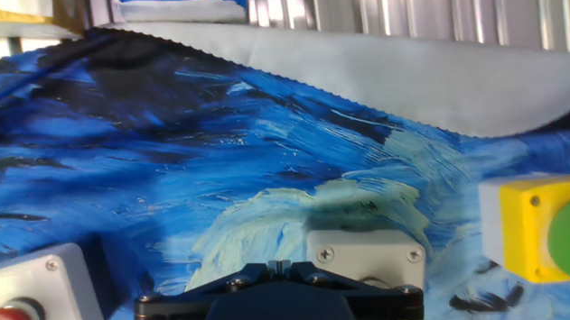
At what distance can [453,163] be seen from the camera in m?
0.353

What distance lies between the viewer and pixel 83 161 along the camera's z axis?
1.089 ft

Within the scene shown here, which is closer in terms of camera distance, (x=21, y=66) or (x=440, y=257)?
(x=21, y=66)

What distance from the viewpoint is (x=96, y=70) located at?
0.330 m

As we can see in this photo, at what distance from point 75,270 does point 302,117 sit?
20.3 centimetres

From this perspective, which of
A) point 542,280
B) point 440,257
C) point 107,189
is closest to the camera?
point 542,280

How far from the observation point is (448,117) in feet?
1.143

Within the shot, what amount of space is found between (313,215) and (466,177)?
0.137 meters

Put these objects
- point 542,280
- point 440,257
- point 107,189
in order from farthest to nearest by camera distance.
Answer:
point 440,257 → point 107,189 → point 542,280

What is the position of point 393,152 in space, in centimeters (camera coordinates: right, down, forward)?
(9.3, -0.6, 35.0)

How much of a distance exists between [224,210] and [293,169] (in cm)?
6.7

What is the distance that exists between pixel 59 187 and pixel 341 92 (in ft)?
0.797

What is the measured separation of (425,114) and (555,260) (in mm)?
143

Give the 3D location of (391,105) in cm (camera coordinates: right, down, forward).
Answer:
(9.0, -4.6, 34.5)

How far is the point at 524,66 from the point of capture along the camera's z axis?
1.124ft

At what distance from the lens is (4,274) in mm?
271

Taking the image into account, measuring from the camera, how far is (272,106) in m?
0.339

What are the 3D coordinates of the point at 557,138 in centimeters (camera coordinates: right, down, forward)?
(23.8, -1.9, 35.7)

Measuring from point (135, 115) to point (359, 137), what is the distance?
18.7 centimetres

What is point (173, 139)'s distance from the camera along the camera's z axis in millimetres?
335

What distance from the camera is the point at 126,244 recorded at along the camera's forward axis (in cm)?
34.1

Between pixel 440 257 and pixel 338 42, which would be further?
pixel 440 257
